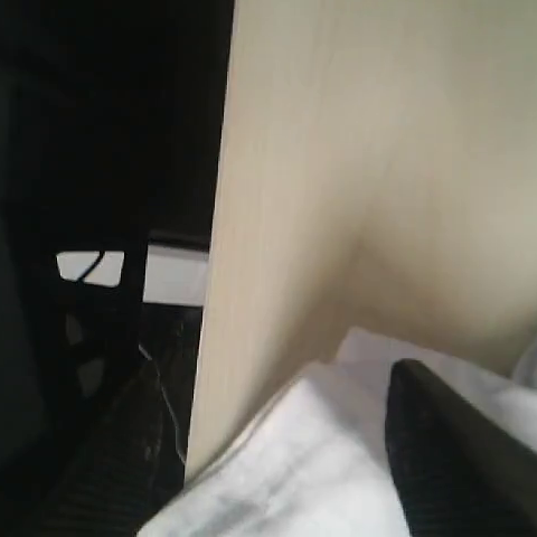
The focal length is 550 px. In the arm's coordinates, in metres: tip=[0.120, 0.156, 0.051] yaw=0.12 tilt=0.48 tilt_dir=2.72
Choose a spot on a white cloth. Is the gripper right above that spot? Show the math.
White cloth: pixel (303, 472)
Going straight down, the gripper lands at: (348, 337)
Error right in the image ≈ -0.013 m
Error up in the image ≈ -0.047 m
Image right, in the arm's axes = (cos(yaw), sin(yaw)) = (cos(0.12), sin(0.12)) = (0.993, 0.120)
Image up, in the arm's axes = (-sin(yaw), cos(yaw)) = (-0.120, 0.993)
Move = error right · image right + error up · image up = -0.013 · (0.993, 0.120) + (-0.047) · (-0.120, 0.993) = (-0.007, -0.048) m
New position = tip + move = (0.120, 0.156) + (-0.007, -0.048) = (0.113, 0.108) m
Length of the move = √((-0.007)² + (-0.048)²) = 0.049 m
Lined up (within 0.02 m)? 0.049 ≥ 0.02, so no
